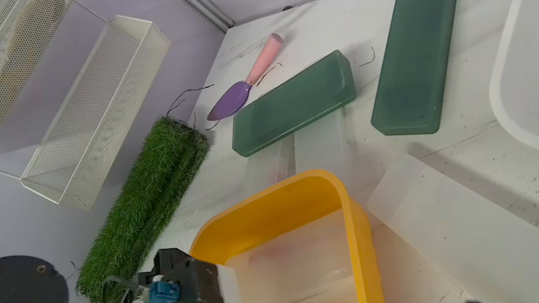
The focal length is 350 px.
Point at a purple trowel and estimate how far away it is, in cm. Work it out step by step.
Location: (228, 98)
Endpoints: (216, 120), (281, 38)
Size in the image = sqrt((281 - 216)**2 + (120 - 38)**2) = 105 px
True size ~ 19.9 cm
Depth = focal length * true size / size in the image = 350 * 19.9 / 105 = 66.3 cm
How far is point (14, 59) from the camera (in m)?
0.515
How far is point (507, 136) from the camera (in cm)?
31.4
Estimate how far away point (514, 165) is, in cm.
30.0
